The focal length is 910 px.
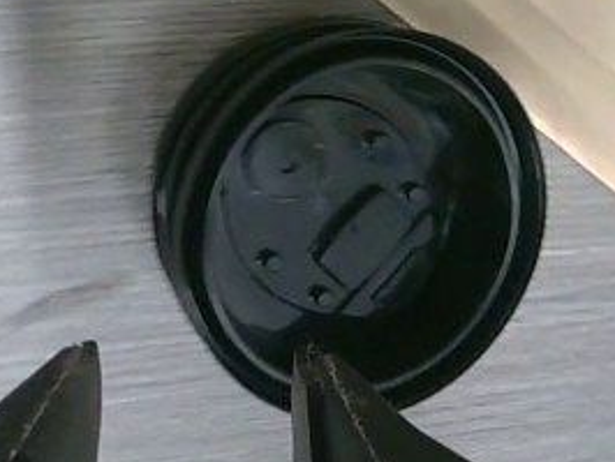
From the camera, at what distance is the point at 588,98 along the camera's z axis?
0.263 metres

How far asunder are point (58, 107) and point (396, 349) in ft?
0.348

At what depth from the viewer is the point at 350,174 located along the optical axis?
0.713 ft

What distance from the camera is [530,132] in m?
0.217

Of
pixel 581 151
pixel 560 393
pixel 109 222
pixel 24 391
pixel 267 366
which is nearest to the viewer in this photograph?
pixel 24 391

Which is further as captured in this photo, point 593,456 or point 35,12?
point 593,456

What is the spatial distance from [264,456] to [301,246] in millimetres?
89

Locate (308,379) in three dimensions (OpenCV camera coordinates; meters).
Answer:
(0.000, 0.023, 0.140)

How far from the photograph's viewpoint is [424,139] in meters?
0.221

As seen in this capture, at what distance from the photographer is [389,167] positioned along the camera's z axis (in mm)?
220

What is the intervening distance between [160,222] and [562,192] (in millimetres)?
123

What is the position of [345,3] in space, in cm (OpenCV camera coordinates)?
(0.9, -5.9, 24.1)

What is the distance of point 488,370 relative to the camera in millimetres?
288

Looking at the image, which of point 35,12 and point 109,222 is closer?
point 35,12

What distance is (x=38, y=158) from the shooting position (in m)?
0.233

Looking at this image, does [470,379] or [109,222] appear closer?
[109,222]

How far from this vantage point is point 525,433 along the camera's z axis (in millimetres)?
300

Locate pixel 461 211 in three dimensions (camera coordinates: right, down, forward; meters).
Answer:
(0.037, -0.005, 0.228)

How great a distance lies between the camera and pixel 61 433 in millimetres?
109

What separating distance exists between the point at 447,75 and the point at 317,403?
99 mm

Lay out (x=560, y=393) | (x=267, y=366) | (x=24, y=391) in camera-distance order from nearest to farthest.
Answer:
(x=24, y=391), (x=267, y=366), (x=560, y=393)

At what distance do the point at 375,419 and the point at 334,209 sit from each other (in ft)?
0.365
